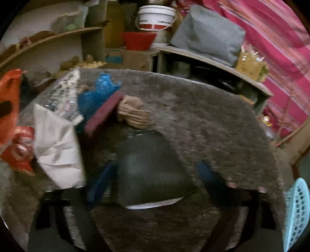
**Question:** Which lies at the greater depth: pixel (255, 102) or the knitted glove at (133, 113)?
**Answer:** pixel (255, 102)

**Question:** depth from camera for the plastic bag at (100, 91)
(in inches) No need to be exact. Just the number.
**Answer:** 7

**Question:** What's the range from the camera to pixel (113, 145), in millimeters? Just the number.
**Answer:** 166

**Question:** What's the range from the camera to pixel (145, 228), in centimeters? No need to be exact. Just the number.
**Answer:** 9

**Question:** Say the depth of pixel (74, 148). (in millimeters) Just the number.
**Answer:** 98

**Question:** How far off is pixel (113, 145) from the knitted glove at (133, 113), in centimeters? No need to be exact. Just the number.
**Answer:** 5

